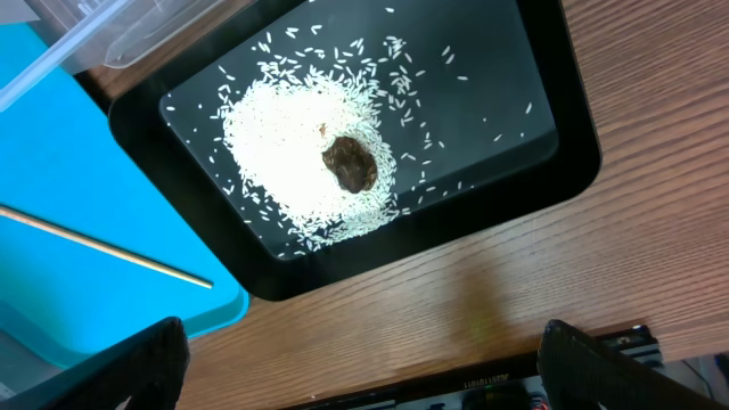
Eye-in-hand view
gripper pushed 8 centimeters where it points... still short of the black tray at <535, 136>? Yes.
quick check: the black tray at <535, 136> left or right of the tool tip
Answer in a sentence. With respect to the fingers, the black tray at <535, 136> is located on the right.
